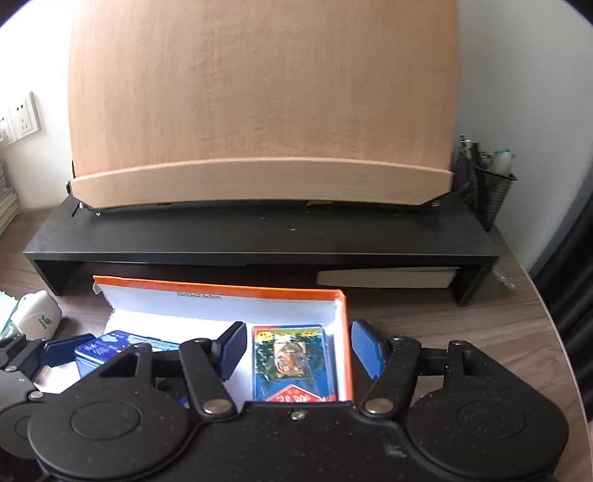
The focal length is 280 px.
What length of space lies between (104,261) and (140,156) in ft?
0.335

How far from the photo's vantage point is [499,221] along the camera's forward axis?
44.0 cm

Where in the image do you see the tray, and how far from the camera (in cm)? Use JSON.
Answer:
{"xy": [223, 299], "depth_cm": 21.6}

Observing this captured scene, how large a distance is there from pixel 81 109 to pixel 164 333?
244mm

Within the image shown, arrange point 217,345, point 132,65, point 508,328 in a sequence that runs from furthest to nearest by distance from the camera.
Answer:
point 508,328 → point 132,65 → point 217,345

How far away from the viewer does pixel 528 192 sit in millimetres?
389

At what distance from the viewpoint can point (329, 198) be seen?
22.9 cm

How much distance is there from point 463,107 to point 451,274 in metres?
0.250

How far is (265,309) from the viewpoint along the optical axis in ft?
0.713

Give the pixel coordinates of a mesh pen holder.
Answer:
[481, 186]

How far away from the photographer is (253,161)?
21.3cm

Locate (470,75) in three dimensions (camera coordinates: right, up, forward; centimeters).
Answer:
(24.1, 25.6, 26.4)

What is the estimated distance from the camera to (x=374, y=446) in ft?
0.145

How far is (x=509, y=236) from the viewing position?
1.533 ft

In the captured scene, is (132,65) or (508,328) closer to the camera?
(132,65)

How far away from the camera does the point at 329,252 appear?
0.660 feet

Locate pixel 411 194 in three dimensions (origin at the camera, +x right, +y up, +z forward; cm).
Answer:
(10.1, 5.7, 22.6)

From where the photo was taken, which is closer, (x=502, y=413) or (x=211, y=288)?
(x=502, y=413)

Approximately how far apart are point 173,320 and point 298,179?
16.8 cm
